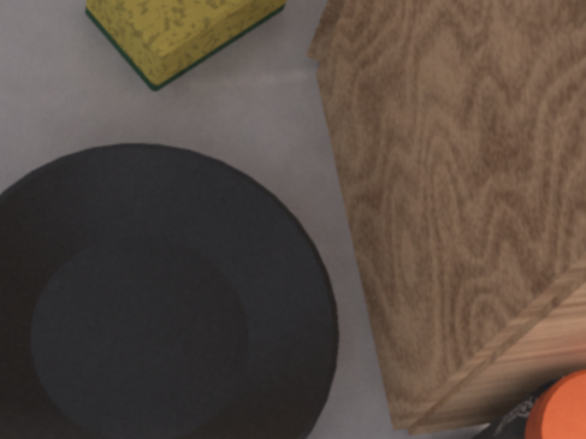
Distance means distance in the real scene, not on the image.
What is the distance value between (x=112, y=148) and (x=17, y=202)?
4.9 cm

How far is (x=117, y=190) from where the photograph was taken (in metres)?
0.589

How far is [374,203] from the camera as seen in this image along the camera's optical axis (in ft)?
1.892

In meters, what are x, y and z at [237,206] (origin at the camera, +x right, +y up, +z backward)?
(-0.025, 0.006, -0.593)

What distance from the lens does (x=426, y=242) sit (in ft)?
1.694

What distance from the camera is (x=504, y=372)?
1.635 feet

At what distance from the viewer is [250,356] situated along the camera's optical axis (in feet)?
1.902

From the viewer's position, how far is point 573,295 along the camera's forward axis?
41.2cm

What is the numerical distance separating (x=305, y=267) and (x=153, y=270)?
0.227 feet

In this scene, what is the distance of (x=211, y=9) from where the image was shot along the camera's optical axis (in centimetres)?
60.8

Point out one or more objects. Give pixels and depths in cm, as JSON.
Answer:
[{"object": "plate", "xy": [138, 330], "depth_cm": 57.5}]

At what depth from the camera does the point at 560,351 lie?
0.484 m

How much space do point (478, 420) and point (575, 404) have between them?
3.68 inches

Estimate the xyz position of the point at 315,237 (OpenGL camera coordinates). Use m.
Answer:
(0.011, -0.009, -0.614)
